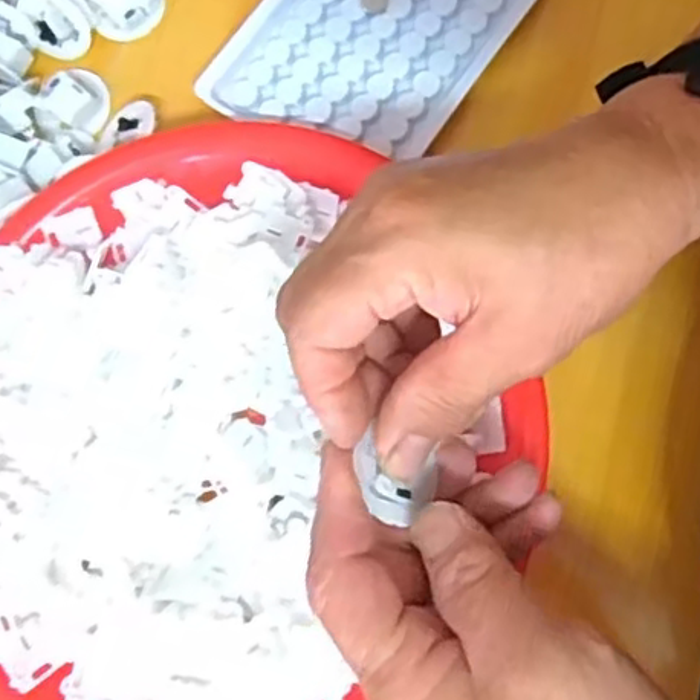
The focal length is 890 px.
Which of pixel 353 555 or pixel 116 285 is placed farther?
pixel 116 285

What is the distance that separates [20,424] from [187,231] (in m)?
0.093

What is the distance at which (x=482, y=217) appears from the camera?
23.3cm

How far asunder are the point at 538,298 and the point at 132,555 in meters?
0.181

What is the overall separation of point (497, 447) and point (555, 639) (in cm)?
10.7

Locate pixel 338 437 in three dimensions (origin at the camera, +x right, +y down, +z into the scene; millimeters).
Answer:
(-3, 25, 271)

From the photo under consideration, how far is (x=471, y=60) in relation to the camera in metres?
0.356

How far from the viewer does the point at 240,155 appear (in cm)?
34.9

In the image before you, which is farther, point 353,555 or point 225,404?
point 225,404

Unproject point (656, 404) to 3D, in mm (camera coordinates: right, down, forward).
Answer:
(115, 20, 332)

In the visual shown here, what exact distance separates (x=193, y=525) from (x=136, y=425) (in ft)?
0.138

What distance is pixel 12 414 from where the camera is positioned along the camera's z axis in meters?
0.347

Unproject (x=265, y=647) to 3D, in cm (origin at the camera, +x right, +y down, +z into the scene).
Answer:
(-2.8, 10.0, 32.9)

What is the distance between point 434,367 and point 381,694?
8.4 cm

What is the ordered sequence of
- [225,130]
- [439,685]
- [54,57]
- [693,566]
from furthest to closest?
[54,57] > [225,130] > [693,566] > [439,685]

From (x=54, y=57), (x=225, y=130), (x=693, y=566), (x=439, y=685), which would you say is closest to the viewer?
(x=439, y=685)

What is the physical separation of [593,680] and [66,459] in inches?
8.18

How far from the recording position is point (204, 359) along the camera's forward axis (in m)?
0.347

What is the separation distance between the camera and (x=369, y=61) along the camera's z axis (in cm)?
36.3

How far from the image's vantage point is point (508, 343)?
242 mm

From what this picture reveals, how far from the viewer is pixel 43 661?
0.336m

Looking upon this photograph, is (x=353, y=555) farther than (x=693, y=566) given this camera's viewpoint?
No

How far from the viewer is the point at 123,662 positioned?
0.336 meters
